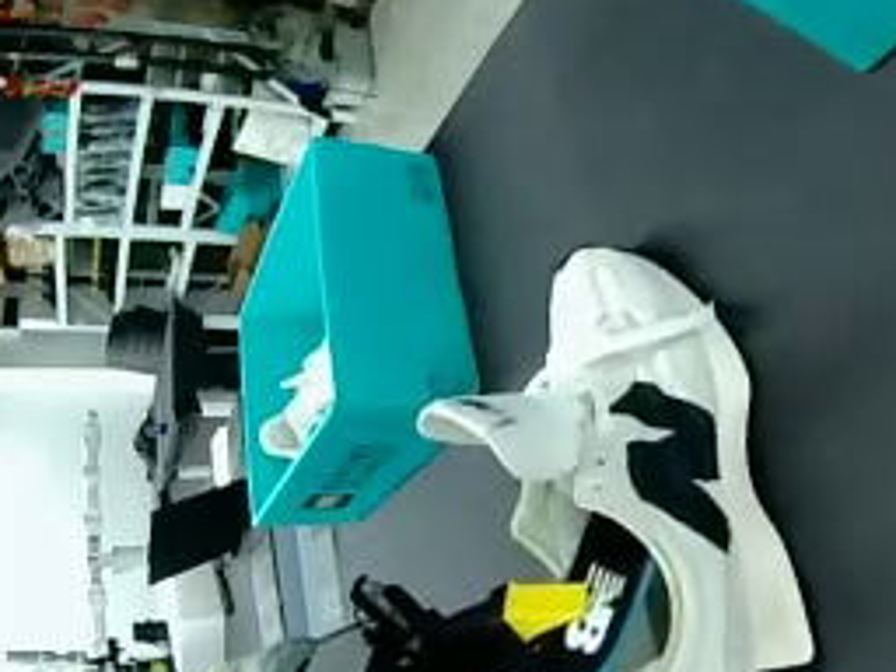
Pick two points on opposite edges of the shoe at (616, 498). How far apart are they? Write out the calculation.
Actual span: about 13.6 cm
Opposite edges: (527, 548), (744, 428)
Apparent span = sqrt((744 - 527)^2 + (548 - 428)^2) = 248 px
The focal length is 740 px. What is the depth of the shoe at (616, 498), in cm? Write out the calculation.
Depth = focal length * actual span / apparent span = 740 * 13.6 / 248 = 40.6 cm
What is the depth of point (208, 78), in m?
2.958
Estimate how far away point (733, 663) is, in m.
0.349
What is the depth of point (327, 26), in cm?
317.0
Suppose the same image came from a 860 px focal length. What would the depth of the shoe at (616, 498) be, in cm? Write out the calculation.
Depth = focal length * actual span / apparent span = 860 * 13.6 / 248 = 47.2 cm
